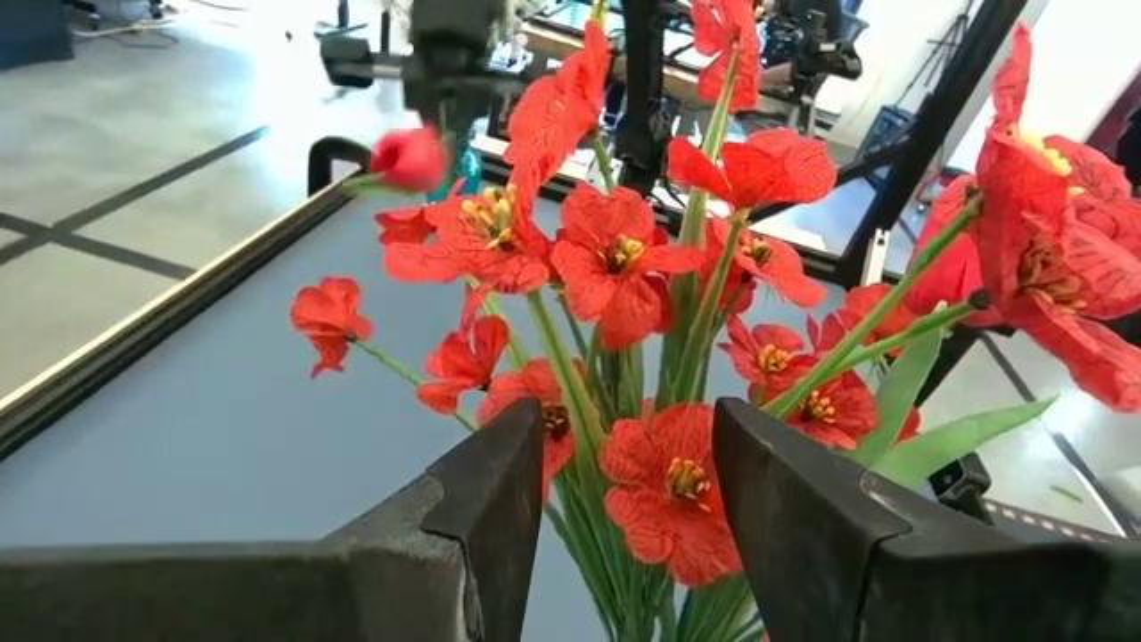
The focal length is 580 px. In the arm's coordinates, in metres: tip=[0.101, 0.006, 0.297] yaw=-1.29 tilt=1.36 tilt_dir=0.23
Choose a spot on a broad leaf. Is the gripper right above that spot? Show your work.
Broad leaf: pixel (924, 453)
Going straight down, the gripper lands: below the picture
Gap right in the picture: about 0.117 m
Gap up in the picture: about 0.057 m
Picture right, in the arm's axes = (cos(yaw), sin(yaw)) = (cos(-1.29), sin(-1.29)) = (0.277, -0.961)
Picture up, in the arm's axes = (-sin(yaw), cos(yaw)) = (0.961, 0.277)
Move = gap right * picture right + gap up * picture up = 0.117 * (0.277, -0.961) + 0.057 * (0.961, 0.277) = (0.087, -0.097) m
New position = tip + move = (0.101, 0.006) + (0.087, -0.097) = (0.188, -0.091) m
Distance to move = sqrt(0.087^2 + (-0.097)^2) = 0.130 m
Lined up (within 0.02 m)? 0.130 >= 0.02, so no
